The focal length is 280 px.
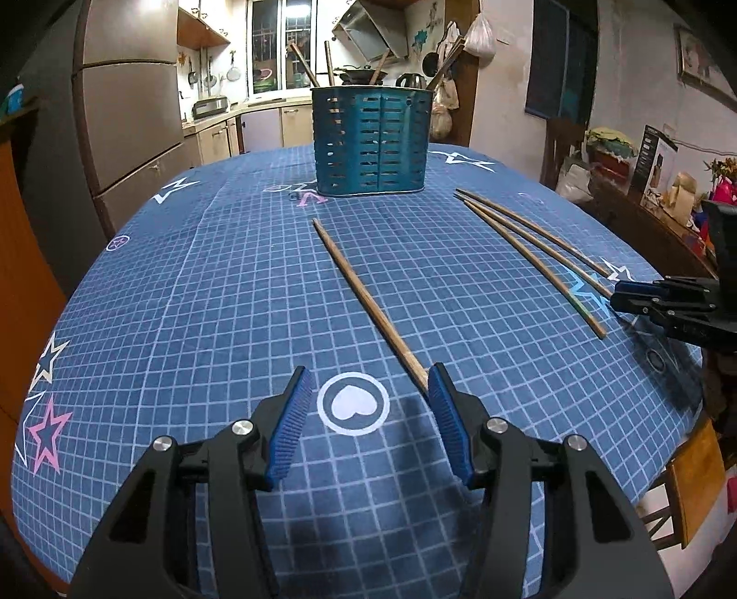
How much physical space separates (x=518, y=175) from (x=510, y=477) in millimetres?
597

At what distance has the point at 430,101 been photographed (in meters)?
0.274

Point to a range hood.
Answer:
(368,27)

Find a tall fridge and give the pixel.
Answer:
(131, 92)

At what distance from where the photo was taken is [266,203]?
31.9 centimetres

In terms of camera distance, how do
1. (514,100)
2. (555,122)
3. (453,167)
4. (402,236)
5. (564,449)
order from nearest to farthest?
(564,449) → (402,236) → (453,167) → (514,100) → (555,122)

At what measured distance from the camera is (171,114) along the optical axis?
0.646m

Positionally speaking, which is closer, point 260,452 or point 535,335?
point 260,452

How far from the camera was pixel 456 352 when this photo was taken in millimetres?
162

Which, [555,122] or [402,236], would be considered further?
[555,122]

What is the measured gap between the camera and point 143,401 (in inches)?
4.89

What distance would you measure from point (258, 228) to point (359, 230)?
0.108 metres

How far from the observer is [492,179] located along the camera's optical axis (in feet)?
1.421

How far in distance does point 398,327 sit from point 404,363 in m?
0.028

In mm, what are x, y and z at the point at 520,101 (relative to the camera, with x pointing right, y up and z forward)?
(818, 1117, 1083)

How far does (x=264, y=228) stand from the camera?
27.2cm

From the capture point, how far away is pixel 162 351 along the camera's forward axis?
153 millimetres

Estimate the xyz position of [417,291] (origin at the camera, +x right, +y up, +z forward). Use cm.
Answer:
(3.3, 1.0, 20.2)

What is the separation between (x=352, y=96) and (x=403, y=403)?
0.990 ft

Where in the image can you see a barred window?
(276, 44)
